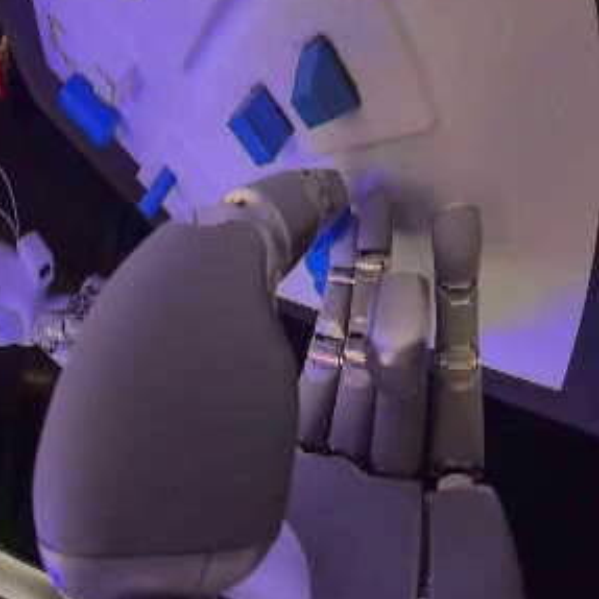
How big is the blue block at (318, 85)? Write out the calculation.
Actual size ~ 2.0 cm
Endpoints: (302, 52), (335, 118)
Size in pixels = sqrt((335 - 302)**2 + (118 - 52)**2) = 74 px
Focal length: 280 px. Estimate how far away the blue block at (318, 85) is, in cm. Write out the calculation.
Distance = focal length * actual size / size in pixels = 280 * 2.0 / 74 = 7.6 cm
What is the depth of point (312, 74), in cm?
7.4
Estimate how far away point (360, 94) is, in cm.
8.3
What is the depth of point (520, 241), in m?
0.085
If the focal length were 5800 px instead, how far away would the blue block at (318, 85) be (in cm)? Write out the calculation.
Distance = focal length * actual size / size in pixels = 5800 * 2.0 / 74 = 156.8 cm
